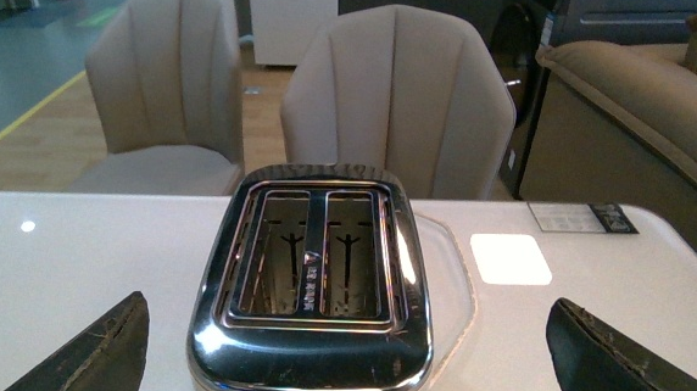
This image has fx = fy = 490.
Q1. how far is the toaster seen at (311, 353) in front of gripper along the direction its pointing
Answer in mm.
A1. approx. 125 millimeters

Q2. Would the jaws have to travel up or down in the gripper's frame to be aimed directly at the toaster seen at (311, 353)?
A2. down

